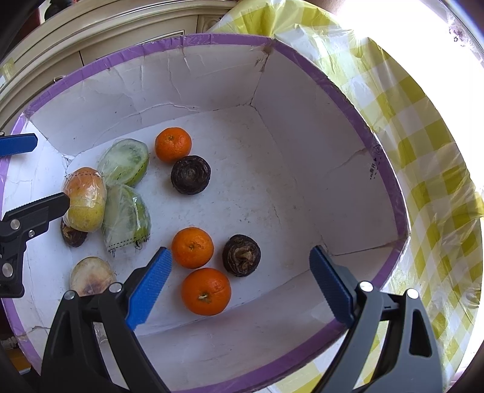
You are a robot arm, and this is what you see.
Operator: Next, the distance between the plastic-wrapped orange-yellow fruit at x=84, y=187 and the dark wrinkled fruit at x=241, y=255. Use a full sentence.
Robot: Taking depth into account, the plastic-wrapped orange-yellow fruit at x=84, y=187 and the dark wrinkled fruit at x=241, y=255 are 15.6 cm apart.
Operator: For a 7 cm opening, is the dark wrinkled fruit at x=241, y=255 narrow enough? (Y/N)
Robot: Y
